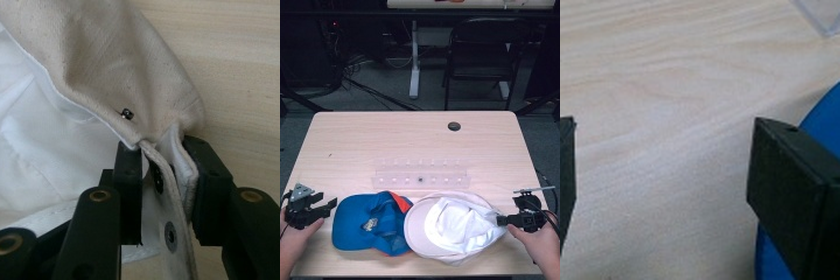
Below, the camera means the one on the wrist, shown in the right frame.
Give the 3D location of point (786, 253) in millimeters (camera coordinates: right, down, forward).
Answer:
(19, 25, 92)

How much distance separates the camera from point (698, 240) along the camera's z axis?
0.138 meters

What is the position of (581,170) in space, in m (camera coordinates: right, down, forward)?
(-0.044, 0.012, 0.143)

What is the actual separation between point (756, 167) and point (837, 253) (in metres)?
0.032

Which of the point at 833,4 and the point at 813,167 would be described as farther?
the point at 833,4

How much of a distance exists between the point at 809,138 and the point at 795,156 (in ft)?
0.039

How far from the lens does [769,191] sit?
0.329ft

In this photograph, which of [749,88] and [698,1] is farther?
[698,1]

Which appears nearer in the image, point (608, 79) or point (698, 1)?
point (608, 79)

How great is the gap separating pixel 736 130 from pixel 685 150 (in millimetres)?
24

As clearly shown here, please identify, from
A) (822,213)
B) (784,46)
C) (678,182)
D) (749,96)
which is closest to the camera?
(822,213)

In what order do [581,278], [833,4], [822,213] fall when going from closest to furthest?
[822,213] → [581,278] → [833,4]

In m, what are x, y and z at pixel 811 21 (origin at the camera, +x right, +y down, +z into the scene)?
(0.055, -0.060, 0.213)

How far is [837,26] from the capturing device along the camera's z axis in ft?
0.670

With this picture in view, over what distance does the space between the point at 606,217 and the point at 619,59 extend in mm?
75

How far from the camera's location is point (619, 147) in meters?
0.152

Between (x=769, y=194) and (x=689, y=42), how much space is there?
109 millimetres

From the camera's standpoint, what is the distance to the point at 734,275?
13.5 cm

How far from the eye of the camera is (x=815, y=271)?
84 millimetres

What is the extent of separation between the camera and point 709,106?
0.171 m

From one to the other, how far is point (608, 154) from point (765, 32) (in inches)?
4.07

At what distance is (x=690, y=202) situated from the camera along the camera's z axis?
0.477 feet

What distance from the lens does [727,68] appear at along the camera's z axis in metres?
0.184
